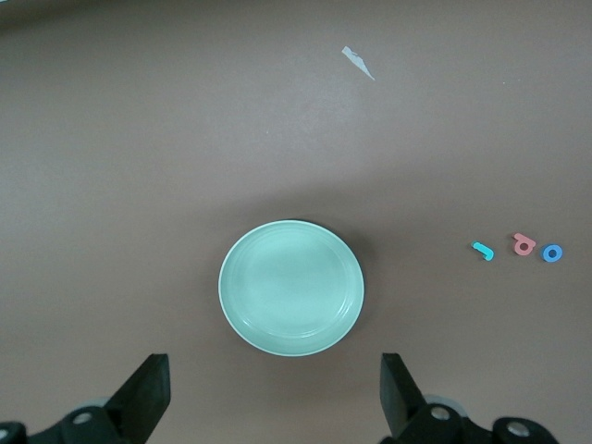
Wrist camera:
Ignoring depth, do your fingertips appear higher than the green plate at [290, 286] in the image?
no
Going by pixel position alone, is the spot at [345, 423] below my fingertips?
yes
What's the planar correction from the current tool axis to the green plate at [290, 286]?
0.1 cm left and 5.1 cm down
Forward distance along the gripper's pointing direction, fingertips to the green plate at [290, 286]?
33.4 cm
